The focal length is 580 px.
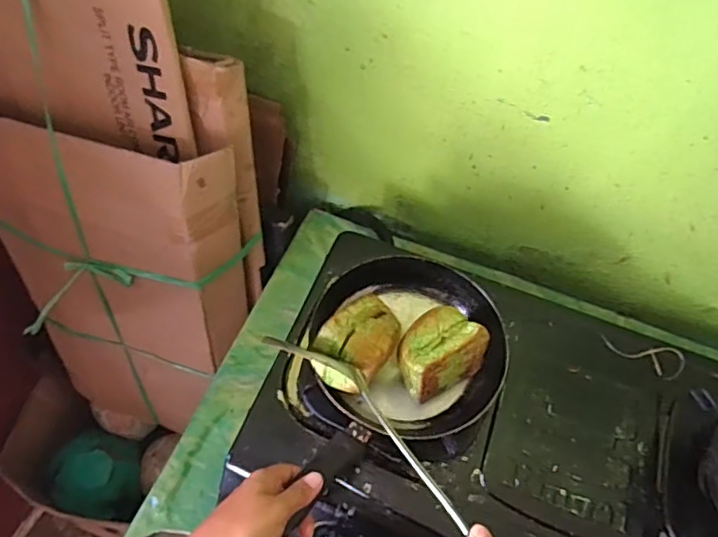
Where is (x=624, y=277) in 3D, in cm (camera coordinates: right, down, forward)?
(38.7, 1.4, 84.4)

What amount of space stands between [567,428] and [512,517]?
12.1 centimetres

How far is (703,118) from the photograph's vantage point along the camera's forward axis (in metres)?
0.61

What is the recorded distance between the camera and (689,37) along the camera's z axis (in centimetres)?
55.1

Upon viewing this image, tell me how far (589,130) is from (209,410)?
58.2cm

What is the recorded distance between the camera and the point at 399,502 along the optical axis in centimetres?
61.0

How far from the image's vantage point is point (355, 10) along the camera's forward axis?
656 mm

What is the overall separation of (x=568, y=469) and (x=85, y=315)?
2.398 ft

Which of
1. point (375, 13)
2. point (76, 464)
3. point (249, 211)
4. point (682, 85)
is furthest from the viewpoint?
point (76, 464)

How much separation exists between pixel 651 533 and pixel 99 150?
733 millimetres

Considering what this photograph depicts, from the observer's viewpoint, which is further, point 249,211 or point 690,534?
point 249,211

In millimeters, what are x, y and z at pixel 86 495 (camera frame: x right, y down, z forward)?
(-538, 449, 1143)

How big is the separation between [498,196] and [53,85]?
22.37 inches

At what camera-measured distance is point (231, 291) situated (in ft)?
2.76

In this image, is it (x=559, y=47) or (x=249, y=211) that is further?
(x=249, y=211)

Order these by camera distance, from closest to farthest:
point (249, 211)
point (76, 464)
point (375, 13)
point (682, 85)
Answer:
point (682, 85), point (375, 13), point (249, 211), point (76, 464)

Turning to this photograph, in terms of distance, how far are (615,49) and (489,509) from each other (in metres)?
0.49

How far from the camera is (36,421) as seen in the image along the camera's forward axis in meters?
1.18

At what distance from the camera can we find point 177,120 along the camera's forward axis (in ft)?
2.14

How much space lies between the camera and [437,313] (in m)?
0.62

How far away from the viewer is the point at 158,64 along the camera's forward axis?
60.3 centimetres

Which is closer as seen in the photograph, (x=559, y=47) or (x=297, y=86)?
(x=559, y=47)

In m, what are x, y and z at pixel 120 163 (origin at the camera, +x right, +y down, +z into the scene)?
(-0.272, -0.121, 0.661)
